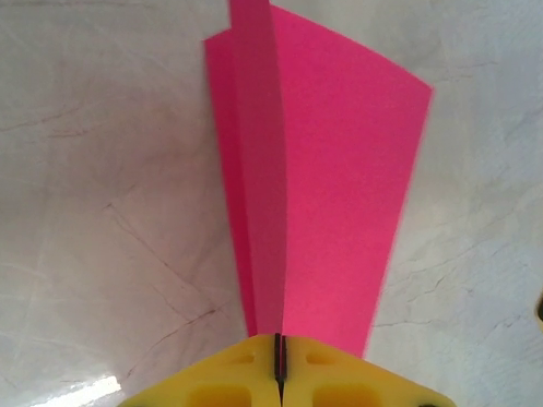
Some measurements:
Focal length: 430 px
sensor-to-pink paper plane seen at [311, 186] distance:
19.3 centimeters.
range the spot at pixel [434, 229] to the pink paper plane seen at [311, 186]:
11.7 centimeters.
straight-line distance the spot at pixel [306, 273] to the spot at pixel [107, 264]:
9.1 centimeters.
the spot at pixel [353, 399] distance from viewpoint:
7.2 centimeters.
the spot at pixel [107, 264] range from camera:
13.8 centimeters.
